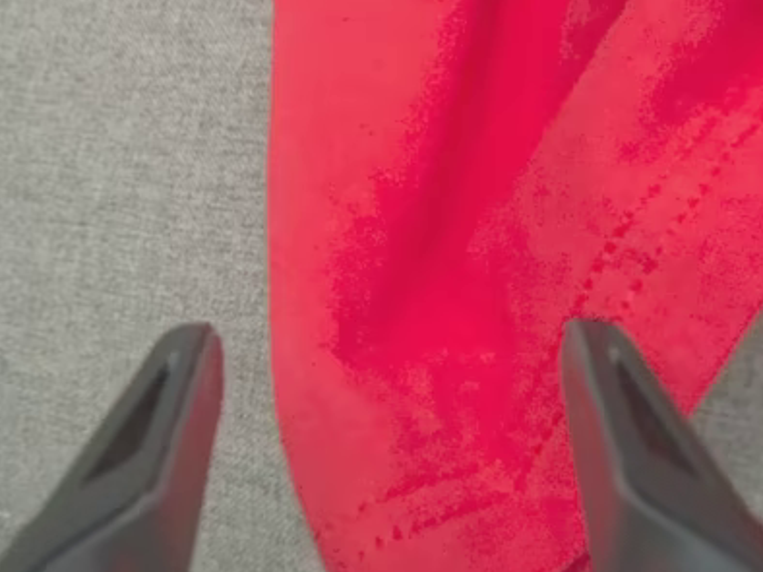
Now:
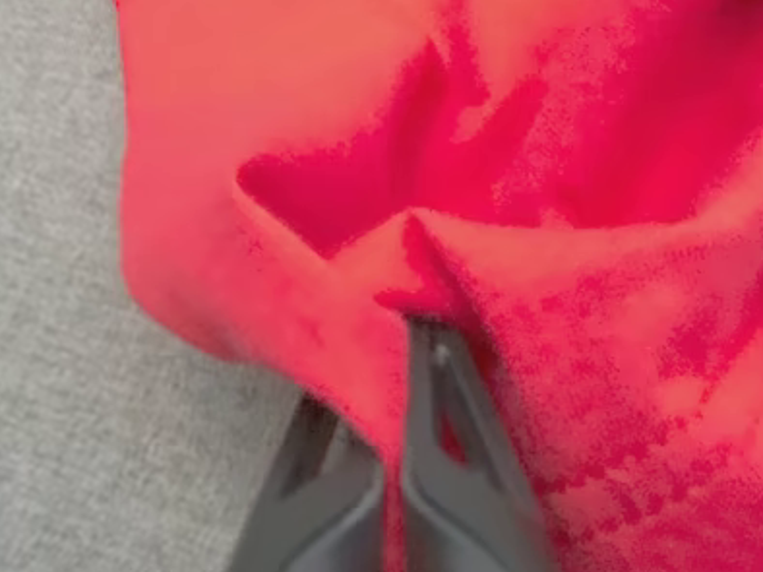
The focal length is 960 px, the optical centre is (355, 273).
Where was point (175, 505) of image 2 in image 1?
hidden
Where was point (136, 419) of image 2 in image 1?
hidden
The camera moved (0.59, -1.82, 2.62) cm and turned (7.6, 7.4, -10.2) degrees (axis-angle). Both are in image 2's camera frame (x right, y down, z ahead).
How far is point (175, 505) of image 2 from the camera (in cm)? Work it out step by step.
In image 1: hidden, so can't triangulate
Depth by eye ≈ 13.6 cm
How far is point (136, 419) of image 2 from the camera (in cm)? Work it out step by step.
In image 1: hidden, so can't triangulate
Depth by eye ≈ 14.3 cm
